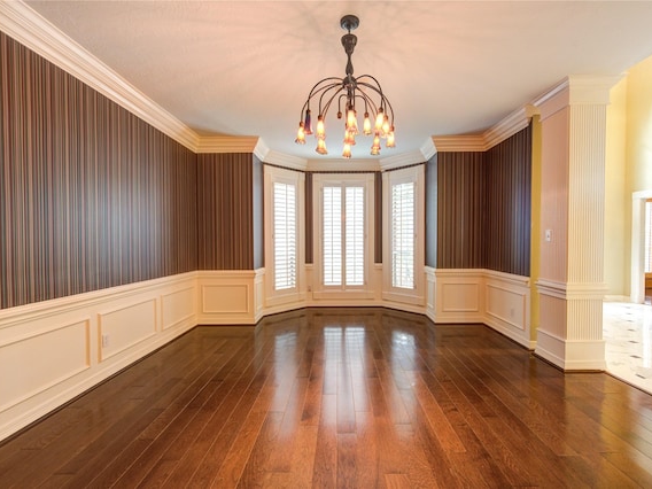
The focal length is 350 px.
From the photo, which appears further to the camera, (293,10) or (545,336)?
(545,336)

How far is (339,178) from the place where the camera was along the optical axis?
6371 mm

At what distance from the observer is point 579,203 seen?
3.27 metres

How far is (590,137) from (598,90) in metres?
0.43

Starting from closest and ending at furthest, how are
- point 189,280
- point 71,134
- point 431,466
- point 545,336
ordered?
point 431,466, point 71,134, point 545,336, point 189,280

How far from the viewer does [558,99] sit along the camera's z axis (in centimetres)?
337

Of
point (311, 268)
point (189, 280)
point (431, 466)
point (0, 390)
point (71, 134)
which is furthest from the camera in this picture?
point (311, 268)

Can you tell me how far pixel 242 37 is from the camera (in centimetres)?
255

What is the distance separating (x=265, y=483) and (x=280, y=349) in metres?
2.24

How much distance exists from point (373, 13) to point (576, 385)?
11.1ft

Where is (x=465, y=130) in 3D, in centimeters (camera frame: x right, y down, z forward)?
(192, -157, 469)

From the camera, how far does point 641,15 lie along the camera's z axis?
7.40 feet

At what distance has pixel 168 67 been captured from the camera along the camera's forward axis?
3.02m

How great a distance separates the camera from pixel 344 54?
2.76 metres

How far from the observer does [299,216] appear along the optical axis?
6244 millimetres

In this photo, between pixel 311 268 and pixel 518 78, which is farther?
pixel 311 268

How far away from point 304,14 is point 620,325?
6014mm

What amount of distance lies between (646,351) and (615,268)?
175 inches

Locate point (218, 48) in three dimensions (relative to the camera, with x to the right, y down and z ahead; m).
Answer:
(-0.83, -1.51, 2.70)

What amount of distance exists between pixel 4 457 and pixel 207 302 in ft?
10.3

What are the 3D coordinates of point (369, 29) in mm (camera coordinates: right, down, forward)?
(303, -1506, 2412)

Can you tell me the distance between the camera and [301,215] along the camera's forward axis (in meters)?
6.28
